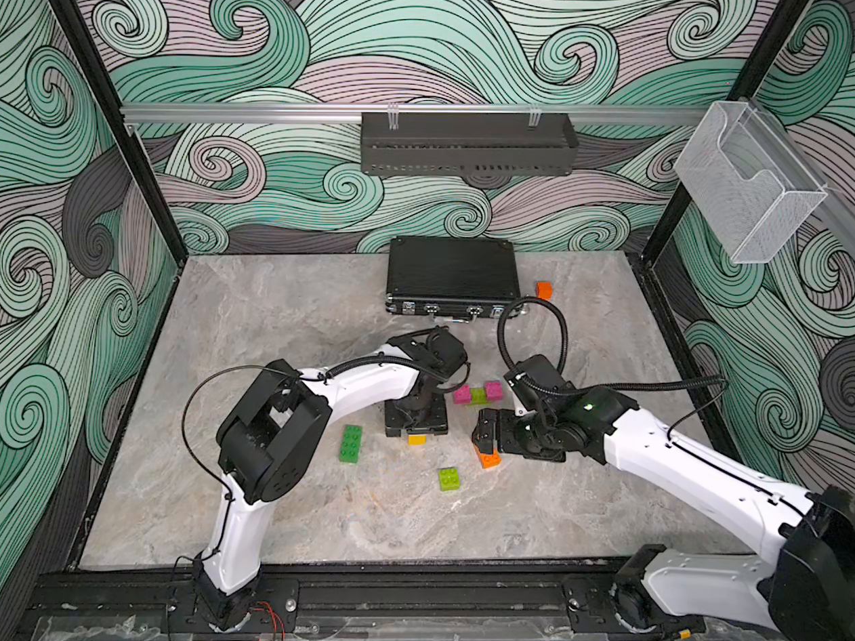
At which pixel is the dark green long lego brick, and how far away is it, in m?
(352, 440), 0.910 m
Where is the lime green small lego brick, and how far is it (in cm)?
(448, 478), 86.3 cm
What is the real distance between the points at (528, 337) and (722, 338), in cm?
38.9
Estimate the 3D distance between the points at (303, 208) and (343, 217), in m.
0.10
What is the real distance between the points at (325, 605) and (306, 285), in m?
0.67
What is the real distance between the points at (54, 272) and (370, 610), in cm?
74.7
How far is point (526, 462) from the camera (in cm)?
89.4
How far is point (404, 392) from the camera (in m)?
0.67
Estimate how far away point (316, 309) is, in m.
1.13
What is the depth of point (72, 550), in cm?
85.0
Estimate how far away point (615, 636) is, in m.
0.73
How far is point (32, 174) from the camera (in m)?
0.77
